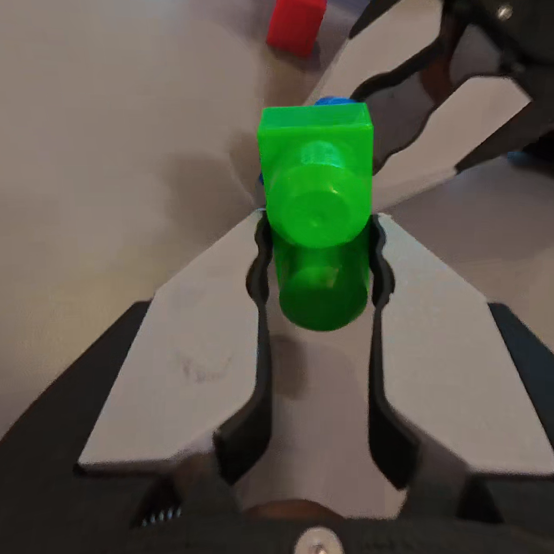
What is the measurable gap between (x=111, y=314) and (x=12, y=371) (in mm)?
36

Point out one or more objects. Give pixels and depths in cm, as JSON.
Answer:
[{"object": "green block", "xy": [314, 186], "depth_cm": 10.3}]

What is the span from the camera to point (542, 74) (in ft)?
0.53

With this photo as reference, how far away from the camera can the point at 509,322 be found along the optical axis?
85mm

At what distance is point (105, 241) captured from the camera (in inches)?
7.60

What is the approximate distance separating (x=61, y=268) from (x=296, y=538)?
160 mm

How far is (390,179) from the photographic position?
0.18 metres

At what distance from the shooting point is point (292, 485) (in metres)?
0.17

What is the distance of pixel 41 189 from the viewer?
19.8 centimetres

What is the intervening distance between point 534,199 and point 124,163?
0.27 metres

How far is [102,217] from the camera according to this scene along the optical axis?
19.8 cm

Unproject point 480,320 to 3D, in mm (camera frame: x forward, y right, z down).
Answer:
(86, 43, 9)

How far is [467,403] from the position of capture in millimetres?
70

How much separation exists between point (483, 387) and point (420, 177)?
0.13m

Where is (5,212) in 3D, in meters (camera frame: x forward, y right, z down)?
(0.189, -0.109, -0.028)
